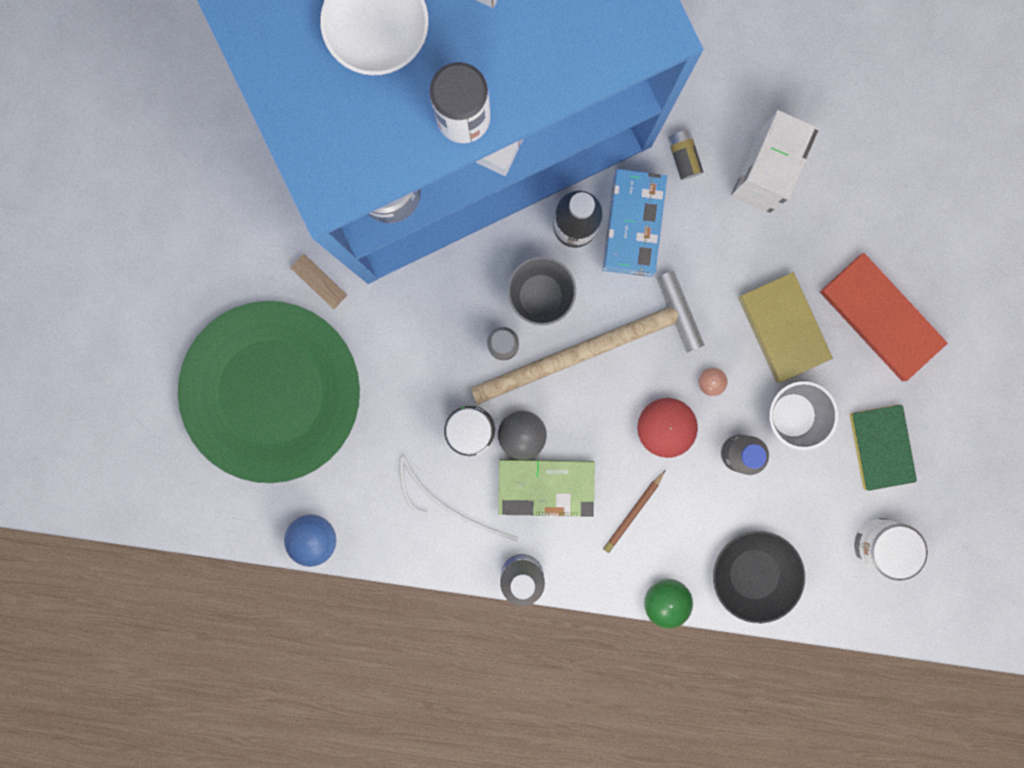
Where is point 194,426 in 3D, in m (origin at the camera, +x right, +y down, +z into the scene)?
(-0.429, 0.057, 2.158)

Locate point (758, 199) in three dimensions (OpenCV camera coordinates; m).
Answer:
(0.326, -0.244, 2.113)

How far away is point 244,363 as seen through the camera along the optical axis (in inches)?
85.50

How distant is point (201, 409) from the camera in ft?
7.096

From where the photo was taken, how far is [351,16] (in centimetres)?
157.4

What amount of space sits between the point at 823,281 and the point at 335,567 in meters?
0.770

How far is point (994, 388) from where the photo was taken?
2.174 meters

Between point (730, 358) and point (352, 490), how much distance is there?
0.545 m

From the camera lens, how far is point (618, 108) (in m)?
1.870

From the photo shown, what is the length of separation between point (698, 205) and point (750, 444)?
0.347 metres

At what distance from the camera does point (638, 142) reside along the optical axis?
7.082ft

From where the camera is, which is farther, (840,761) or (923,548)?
(840,761)

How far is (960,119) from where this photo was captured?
85.76 inches

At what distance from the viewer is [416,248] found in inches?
85.09

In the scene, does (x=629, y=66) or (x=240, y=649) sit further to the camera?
(x=240, y=649)

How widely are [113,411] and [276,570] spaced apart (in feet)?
2.897

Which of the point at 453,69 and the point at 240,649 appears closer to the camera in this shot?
the point at 453,69

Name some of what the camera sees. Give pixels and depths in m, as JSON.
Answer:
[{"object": "bottle", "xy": [503, 343], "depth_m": 2.062}, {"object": "sponge", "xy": [883, 447], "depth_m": 2.148}]
